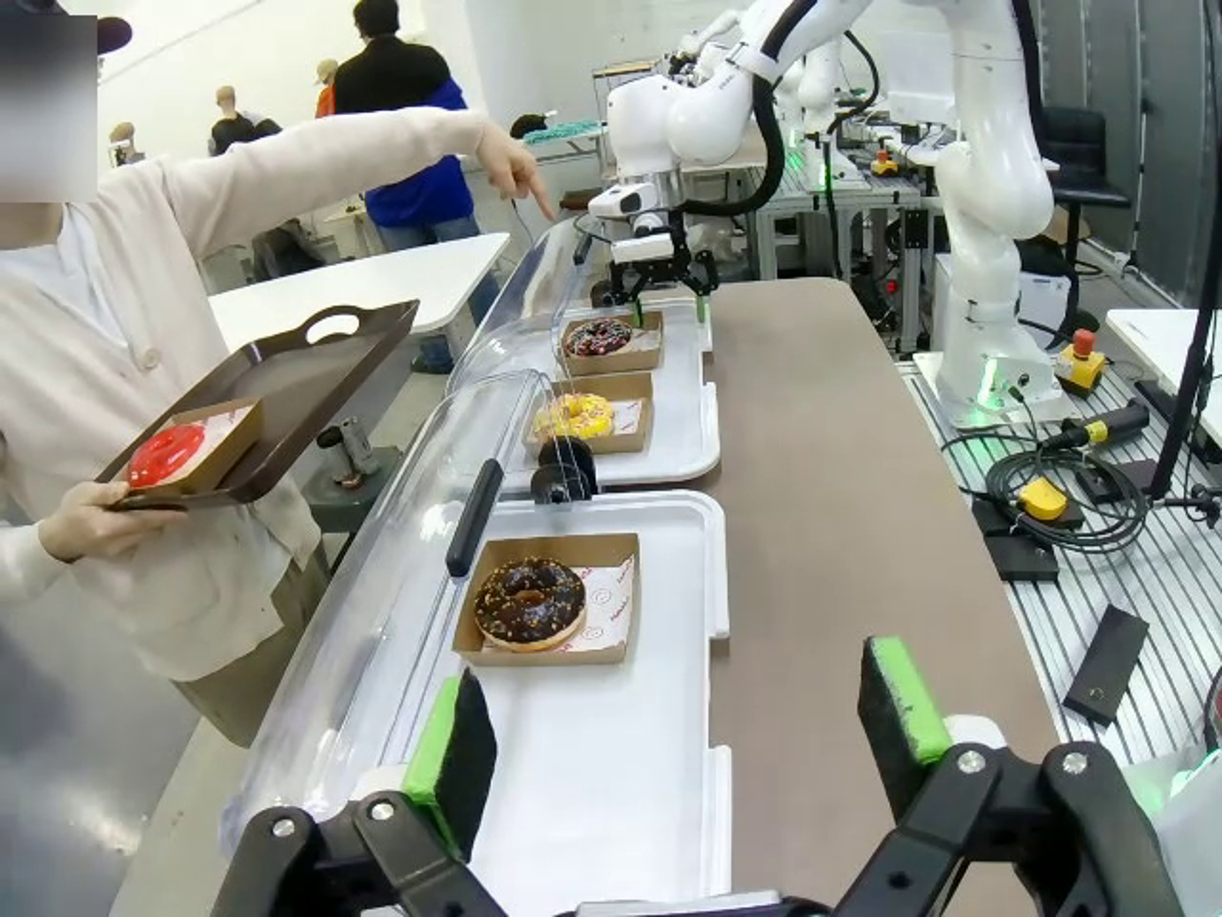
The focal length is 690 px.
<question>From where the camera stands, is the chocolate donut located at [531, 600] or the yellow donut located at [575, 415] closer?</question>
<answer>It looks like the chocolate donut is nearer.</answer>
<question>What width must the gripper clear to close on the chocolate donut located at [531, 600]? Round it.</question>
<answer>Close to 4 inches.</answer>
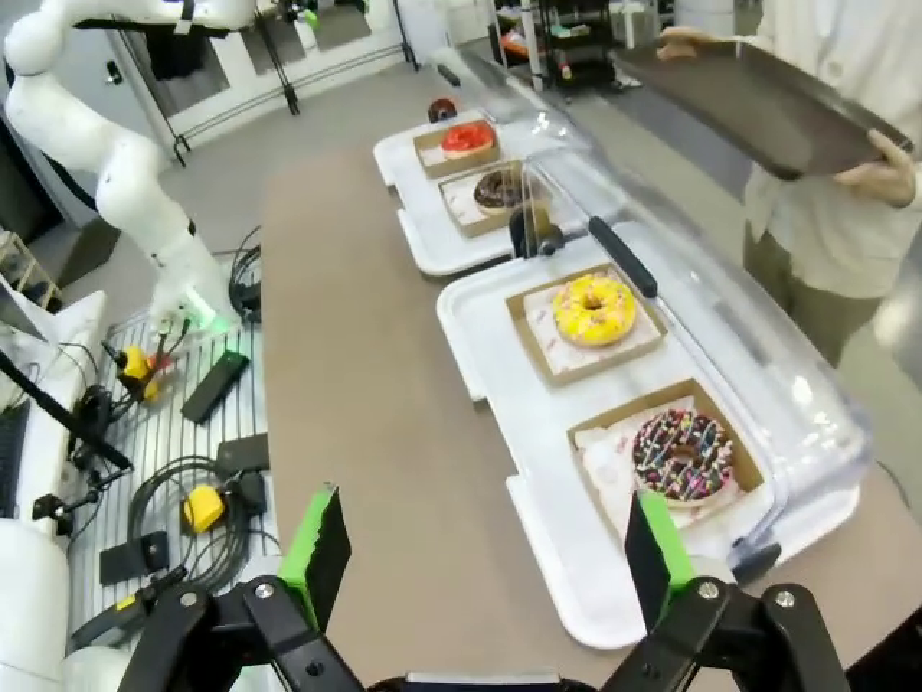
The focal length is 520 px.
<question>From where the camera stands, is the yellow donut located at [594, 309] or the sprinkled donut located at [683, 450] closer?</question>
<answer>It looks like the sprinkled donut is nearer.</answer>
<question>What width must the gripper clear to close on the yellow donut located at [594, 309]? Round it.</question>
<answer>Close to 4 inches.</answer>
